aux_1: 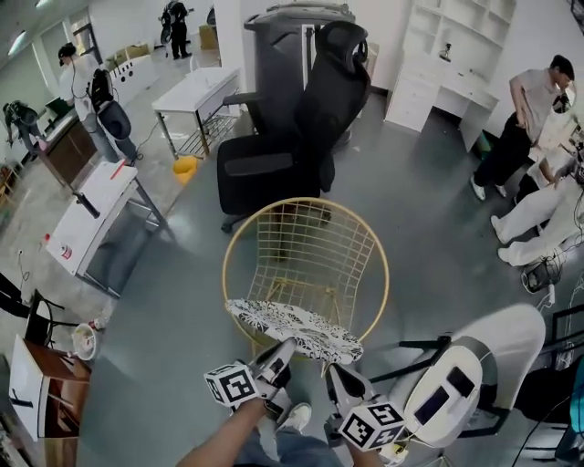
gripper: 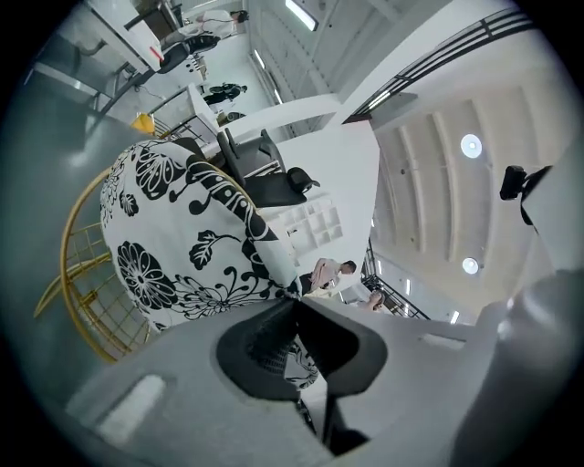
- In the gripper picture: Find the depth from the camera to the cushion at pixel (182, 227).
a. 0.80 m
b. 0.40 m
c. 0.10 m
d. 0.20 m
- c. 0.10 m
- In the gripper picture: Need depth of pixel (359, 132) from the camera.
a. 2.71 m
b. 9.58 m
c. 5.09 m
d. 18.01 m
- a. 2.71 m
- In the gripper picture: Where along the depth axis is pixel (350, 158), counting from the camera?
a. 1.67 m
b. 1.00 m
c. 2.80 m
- c. 2.80 m
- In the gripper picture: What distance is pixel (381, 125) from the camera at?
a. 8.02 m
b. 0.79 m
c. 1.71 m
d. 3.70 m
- d. 3.70 m
